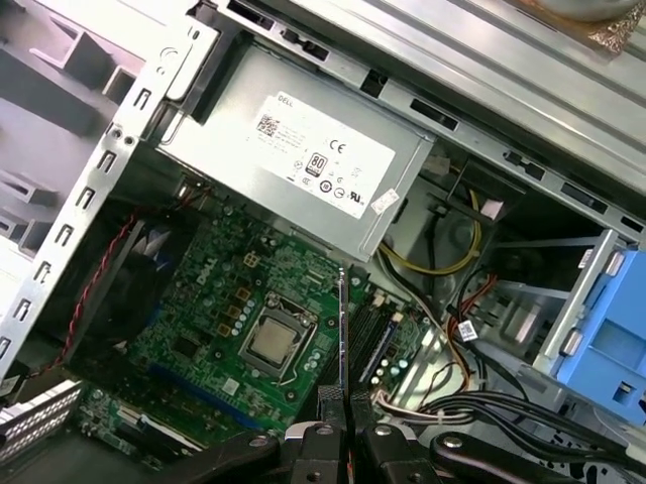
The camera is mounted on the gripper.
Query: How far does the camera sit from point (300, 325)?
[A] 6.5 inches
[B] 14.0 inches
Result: B
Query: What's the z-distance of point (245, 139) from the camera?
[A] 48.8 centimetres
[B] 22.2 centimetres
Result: B
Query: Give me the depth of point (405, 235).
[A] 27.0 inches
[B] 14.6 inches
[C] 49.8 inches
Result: B
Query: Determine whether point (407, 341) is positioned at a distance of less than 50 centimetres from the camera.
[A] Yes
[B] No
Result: A
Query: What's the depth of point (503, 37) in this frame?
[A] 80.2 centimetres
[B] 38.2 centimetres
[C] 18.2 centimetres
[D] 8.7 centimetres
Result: B
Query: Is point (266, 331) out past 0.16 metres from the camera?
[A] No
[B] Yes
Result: B
